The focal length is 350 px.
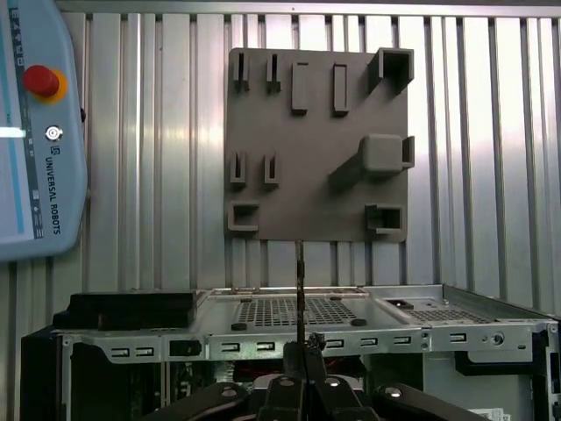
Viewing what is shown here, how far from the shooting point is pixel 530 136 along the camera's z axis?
1.336 feet

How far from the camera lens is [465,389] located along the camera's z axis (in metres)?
0.237

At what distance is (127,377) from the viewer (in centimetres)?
35.9

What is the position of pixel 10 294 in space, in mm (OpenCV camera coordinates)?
(-293, 87, 372)

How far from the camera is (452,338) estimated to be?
224 mm

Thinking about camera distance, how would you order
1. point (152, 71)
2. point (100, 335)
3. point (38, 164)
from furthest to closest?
point (152, 71) > point (38, 164) > point (100, 335)

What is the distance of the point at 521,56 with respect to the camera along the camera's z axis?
41.3cm

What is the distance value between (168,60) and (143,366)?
0.338 metres

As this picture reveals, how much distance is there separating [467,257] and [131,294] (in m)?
0.356

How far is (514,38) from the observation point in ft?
1.358

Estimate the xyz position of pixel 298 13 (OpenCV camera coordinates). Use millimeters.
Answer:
(21, -235, 404)

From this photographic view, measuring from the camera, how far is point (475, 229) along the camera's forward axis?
399 mm

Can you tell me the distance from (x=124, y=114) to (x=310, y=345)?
34.7cm

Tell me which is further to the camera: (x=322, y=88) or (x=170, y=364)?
(x=322, y=88)

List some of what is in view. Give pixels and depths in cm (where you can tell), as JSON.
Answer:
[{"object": "teach pendant", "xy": [35, 132], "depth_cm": 35.0}, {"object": "ram", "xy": [298, 289]}]

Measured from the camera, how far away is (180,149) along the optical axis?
389 millimetres

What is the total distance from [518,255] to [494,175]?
0.097 m

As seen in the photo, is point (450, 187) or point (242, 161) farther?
point (450, 187)
